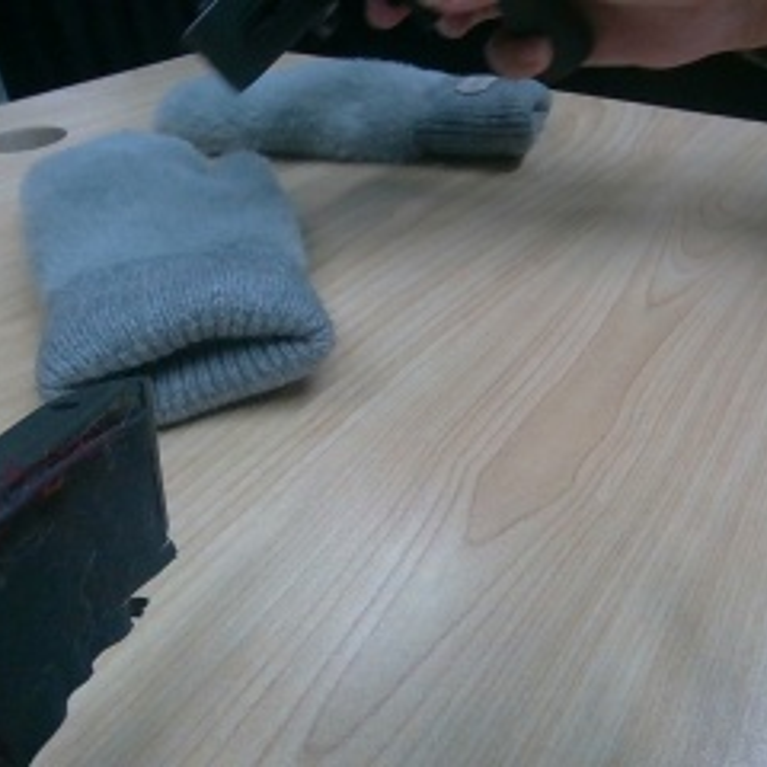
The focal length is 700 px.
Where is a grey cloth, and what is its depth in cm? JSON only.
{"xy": [349, 110], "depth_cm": 36.8}
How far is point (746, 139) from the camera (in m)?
0.40
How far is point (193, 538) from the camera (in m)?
0.17
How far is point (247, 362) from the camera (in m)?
0.20
